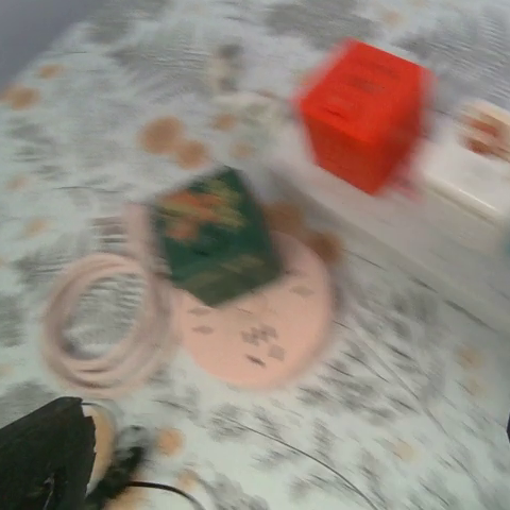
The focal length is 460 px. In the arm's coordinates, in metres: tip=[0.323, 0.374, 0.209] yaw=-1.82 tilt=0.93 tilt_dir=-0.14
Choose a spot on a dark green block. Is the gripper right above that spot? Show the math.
Dark green block: pixel (216, 247)
Spot straight below the gripper: (367, 469)
Gap right in the picture: about -0.066 m
Gap up in the picture: about 0.102 m
Picture right, in the arm's axes = (cos(yaw), sin(yaw)) = (cos(-1.82), sin(-1.82)) = (-0.247, -0.969)
Picture up, in the arm's axes = (-sin(yaw), cos(yaw)) = (0.969, -0.247)
Move = gap right * picture right + gap up * picture up = -0.066 * (-0.247, -0.969) + 0.102 * (0.969, -0.247) = (0.115, 0.039) m
Goal = tip + move = (0.323, 0.374) + (0.115, 0.039) = (0.438, 0.413) m
Length of the move = sqrt(0.115^2 + 0.039^2) = 0.121 m
Lined up (within 0.02 m)? 0.121 >= 0.02, so no
